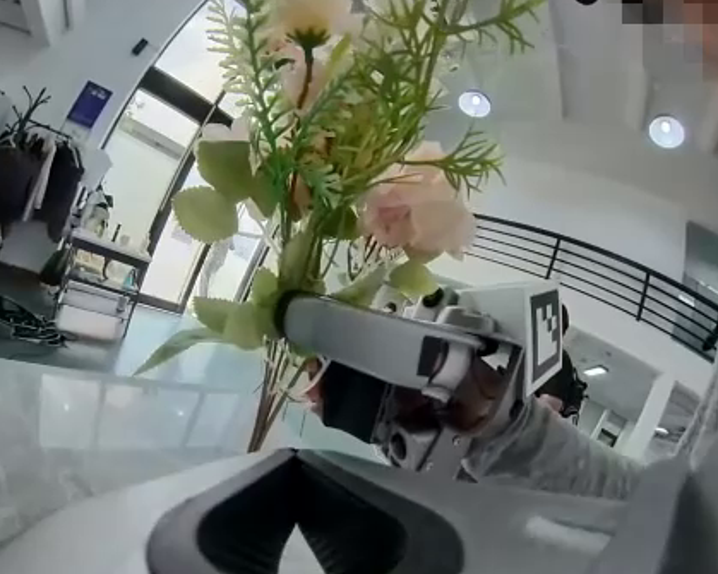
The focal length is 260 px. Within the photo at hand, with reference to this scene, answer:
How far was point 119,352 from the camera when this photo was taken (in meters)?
1.413

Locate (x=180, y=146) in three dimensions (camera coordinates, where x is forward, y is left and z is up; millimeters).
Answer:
(2469, 2008, 1781)

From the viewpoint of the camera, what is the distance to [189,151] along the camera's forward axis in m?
2.550

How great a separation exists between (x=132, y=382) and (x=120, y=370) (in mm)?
1427

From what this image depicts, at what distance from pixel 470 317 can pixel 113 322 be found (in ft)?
9.219

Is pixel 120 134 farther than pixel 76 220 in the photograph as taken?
Yes

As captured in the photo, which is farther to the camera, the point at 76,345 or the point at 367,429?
the point at 76,345

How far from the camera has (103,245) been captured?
1416 millimetres

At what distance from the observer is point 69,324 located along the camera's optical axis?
123.2cm

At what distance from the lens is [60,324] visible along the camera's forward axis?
1147 millimetres

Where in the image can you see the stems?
[264, 415]

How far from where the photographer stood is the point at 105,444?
9.25 inches

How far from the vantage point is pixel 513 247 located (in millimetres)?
4111

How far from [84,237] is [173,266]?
4.920ft

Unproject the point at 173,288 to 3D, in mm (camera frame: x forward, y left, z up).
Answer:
(2807, 2371, 32)

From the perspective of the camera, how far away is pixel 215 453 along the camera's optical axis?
0.387 m

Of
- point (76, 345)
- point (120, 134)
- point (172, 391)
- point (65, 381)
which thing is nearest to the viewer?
point (65, 381)

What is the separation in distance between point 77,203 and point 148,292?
136.5 centimetres
